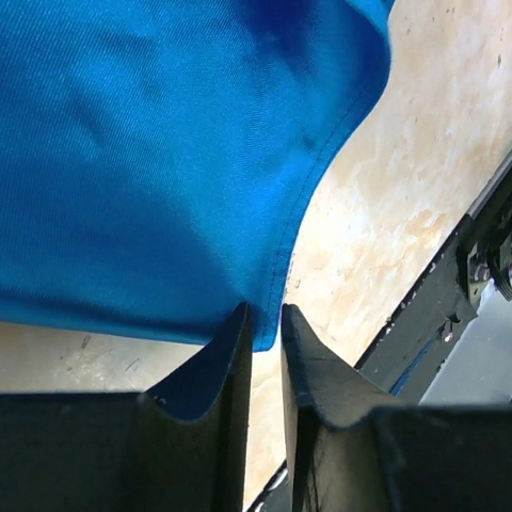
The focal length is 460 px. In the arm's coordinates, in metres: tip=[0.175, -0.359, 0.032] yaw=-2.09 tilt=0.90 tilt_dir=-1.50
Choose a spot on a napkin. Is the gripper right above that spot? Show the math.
Napkin: at (75, 160)
Where the gripper would land: (235, 299)
Error right in the image ≈ -0.047 m
Error up in the image ≈ 0.055 m
Image right, in the arm's axes = (cos(yaw), sin(yaw)) = (cos(-2.09), sin(-2.09)) = (-0.496, -0.868)
Image up, in the arm's axes = (-sin(yaw), cos(yaw)) = (0.868, -0.496)
Move = error right × image right + error up × image up = -0.047 × (-0.496, -0.868) + 0.055 × (0.868, -0.496) = (0.071, 0.014) m
Goal = tip + move = (0.175, -0.359) + (0.071, 0.014) = (0.246, -0.345) m
Distance to move = √(0.071² + 0.014²) = 0.072 m
Lined up (within 0.02 m)? 0.072 ≥ 0.02, so no
